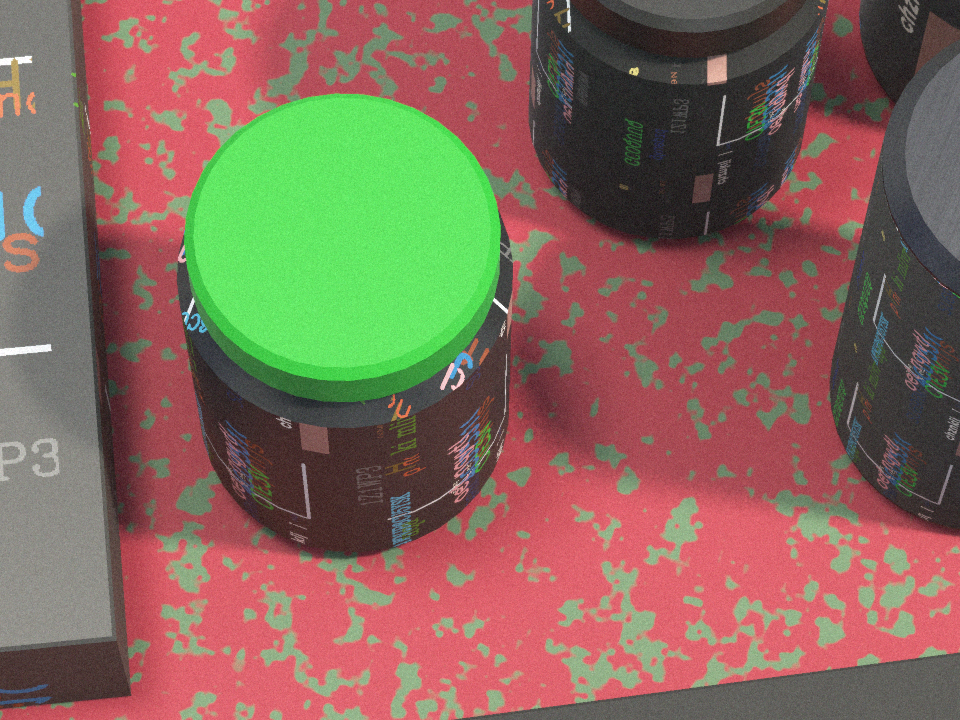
Question: is the camera less than 300mm away from the jar at (348,321)
Write 1 for yes and 0 for no.
Answer: 0

Question: How far off is point (848,246) from whoever took this picture (millimeters)? No need to be exact.
Answer: 849mm

Question: camera to point (954,457) distance pls
Use millimeters. No need to be exact.
Answer: 782mm

Question: Give an estimate of the distance between the jar at (348,321) and point (854,206). Use millimeters. No need to be exact.
Answer: 165mm

Question: Under 1500mm from the camera, point (0,345)? Write 1 for yes and 0 for no.
Answer: 1

Question: Looking at this photo, what's the depth of point (946,75) (millimeters)? No need to be exact.
Answer: 729mm

Question: Tell me the distance from the viewpoint to point (509,263). Use millimeters. No need to be exact.
Answer: 760mm

Question: I want to know how far point (854,206) is from the camera. Use millimeters. No need to be exact.
Answer: 853mm

